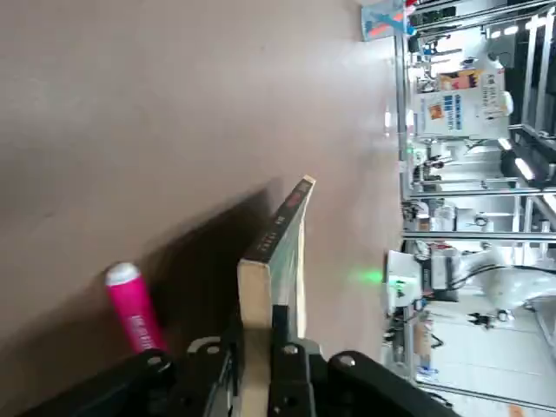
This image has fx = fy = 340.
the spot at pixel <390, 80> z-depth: 1353 millimetres.
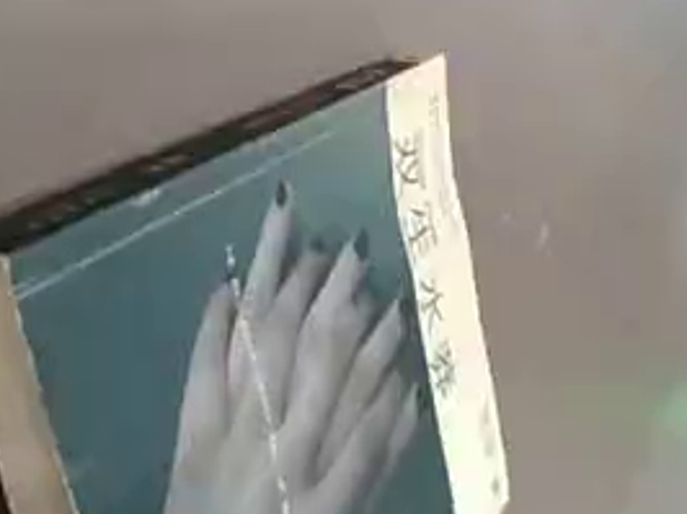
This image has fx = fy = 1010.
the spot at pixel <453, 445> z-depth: 328 millimetres.
